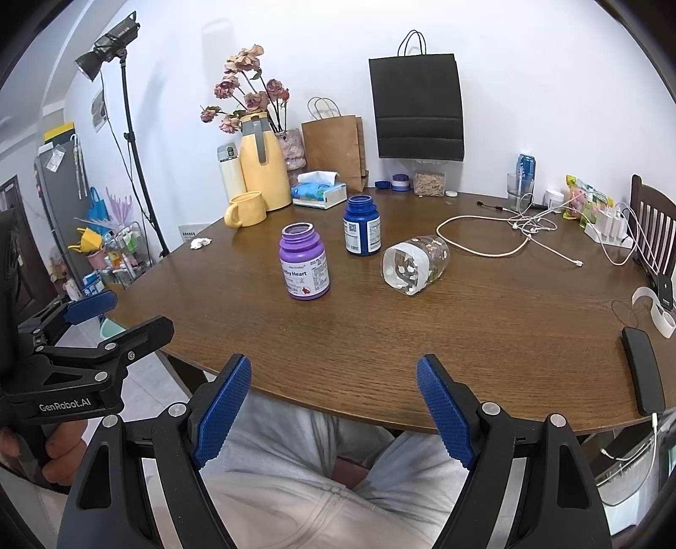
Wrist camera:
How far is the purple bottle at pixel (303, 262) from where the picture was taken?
0.337 meters.
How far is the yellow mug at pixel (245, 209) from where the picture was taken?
0.646 meters.
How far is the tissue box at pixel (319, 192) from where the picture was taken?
0.683 meters.
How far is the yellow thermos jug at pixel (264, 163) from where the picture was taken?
0.665 meters.
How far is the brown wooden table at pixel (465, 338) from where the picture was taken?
0.278 meters.
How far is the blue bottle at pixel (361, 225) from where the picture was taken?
0.421 meters.
